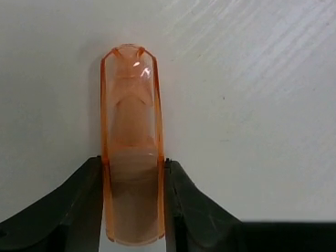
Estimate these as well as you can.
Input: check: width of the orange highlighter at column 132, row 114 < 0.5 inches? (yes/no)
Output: no
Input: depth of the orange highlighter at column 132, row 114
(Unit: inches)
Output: 5.1 inches
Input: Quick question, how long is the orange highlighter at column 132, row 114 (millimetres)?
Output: 81 millimetres
